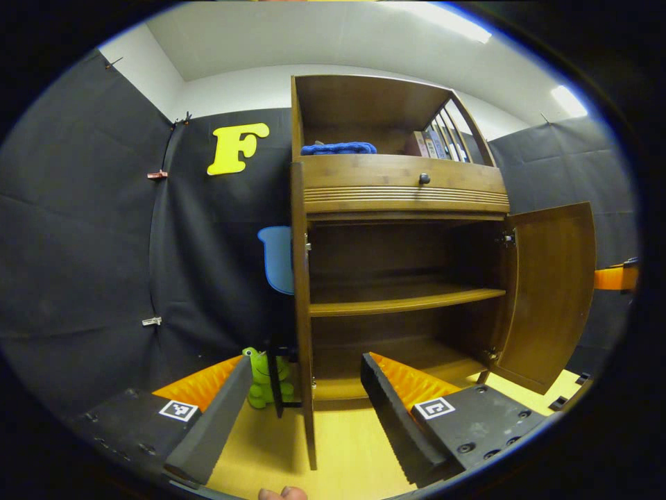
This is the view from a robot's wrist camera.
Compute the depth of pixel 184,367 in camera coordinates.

75.2 cm

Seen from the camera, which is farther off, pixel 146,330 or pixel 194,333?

Pixel 194,333

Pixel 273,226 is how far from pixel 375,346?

70.1 cm

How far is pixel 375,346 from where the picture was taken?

81.1 cm

